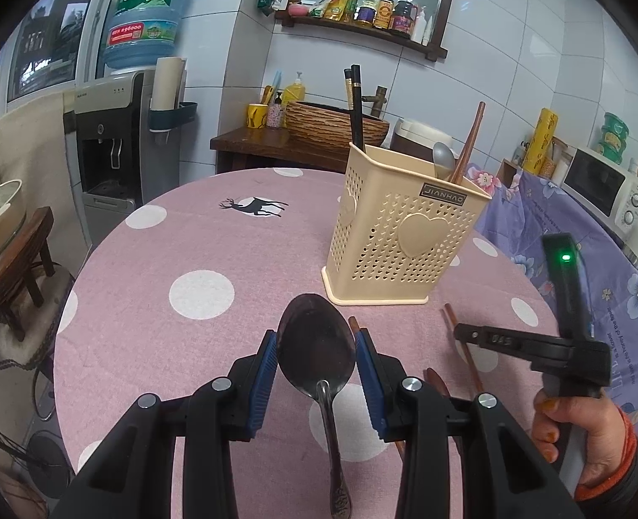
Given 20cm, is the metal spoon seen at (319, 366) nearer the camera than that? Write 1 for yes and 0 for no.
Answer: 1
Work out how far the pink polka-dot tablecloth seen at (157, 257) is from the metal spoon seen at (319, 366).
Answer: ~26.3cm
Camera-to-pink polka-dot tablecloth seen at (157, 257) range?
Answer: ~27.4cm
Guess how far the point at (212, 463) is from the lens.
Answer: ~4.2cm
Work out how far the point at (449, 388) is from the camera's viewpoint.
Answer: ~21.2cm
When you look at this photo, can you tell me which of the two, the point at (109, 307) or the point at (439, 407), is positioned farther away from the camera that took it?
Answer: The point at (109, 307)
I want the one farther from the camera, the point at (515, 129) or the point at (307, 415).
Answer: The point at (515, 129)
